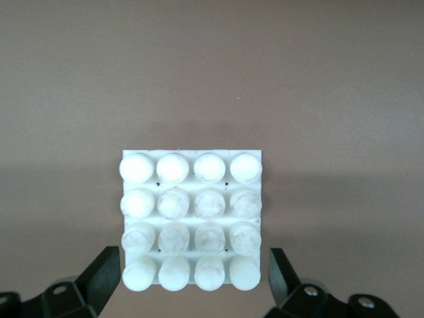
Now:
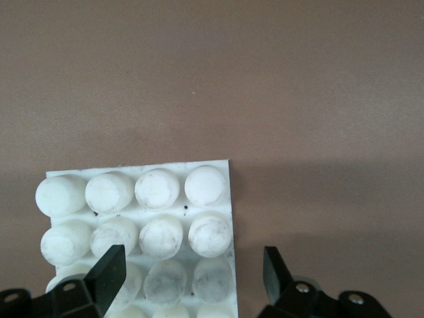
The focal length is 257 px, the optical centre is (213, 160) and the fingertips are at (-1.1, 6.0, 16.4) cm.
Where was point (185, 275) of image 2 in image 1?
[224, 234]
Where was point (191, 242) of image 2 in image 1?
[232, 208]
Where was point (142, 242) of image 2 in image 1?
[197, 205]
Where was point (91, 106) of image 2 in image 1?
[159, 102]
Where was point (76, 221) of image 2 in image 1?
[144, 189]
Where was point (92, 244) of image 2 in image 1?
[160, 205]
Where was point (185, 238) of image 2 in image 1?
[227, 205]
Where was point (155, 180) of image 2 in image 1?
[211, 160]
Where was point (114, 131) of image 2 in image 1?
[175, 123]
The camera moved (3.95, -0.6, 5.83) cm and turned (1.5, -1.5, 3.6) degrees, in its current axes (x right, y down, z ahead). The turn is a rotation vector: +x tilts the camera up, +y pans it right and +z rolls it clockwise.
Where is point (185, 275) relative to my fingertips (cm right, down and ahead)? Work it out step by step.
Same point in image 1: (224, 234)
Lens distortion: small
With the camera's turn undone = (224, 234) rotated by (-1.5, 1.5, -3.6) degrees = (236, 240)
Shift in x = 236 − 185 = 51 px
Pixels from centre = 236 − 213 = 23 px
Depth = (focal length × move right − pixels from centre × move ahead) ÷ shift = (257 × 3.95 − 23 × 5.83) ÷ 51 = (1015.15 − 134.09) ÷ 51 = 881.06 ÷ 51 = 17.3 cm
Right of the camera = (x − centre x) × depth ÷ focal length = (185 − 213) × 17.3 ÷ 257 = -1.9 cm
Down from the camera = (y − centre y) × depth ÷ focal length = (275 − 160) × 17.3 ÷ 257 = 7.7 cm
Offset = (right, down, depth) − fingertips = (-1.9, 7.7, 17.3) − (-1.1, 6.0, 16.4) = (-0.8, 1.7, 0.9) cm
If I closed now, would that point be between the fingertips? no
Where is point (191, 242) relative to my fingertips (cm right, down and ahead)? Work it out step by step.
Same point in image 1: (232, 208)
Lens distortion: small
With the camera's turn undone = (232, 208) rotated by (-1.5, 1.5, -3.6) degrees = (242, 214)
Shift in x = 242 − 191 = 51 px
Pixels from centre = 242 − 213 = 29 px
Depth = (focal length × move right − pixels from centre × move ahead) ÷ shift = (257 × 3.95 − 29 × 5.83) ÷ 51 = (1015.15 − 169.07) ÷ 51 = 846.08 ÷ 51 = 16.6 cm
Right of the camera = (x − centre x) × depth ÷ focal length = (191 − 213) × 16.6 ÷ 257 = -1.4 cm
Down from the camera = (y − centre y) × depth ÷ focal length = (242 − 160) × 16.6 ÷ 257 = 5.3 cm
Offset = (right, down, depth) − fingertips = (-1.4, 5.3, 16.6) − (-1.1, 6.0, 16.4) = (-0.3, -0.7, 0.2) cm
If I closed now, would that point be between the fingertips? yes
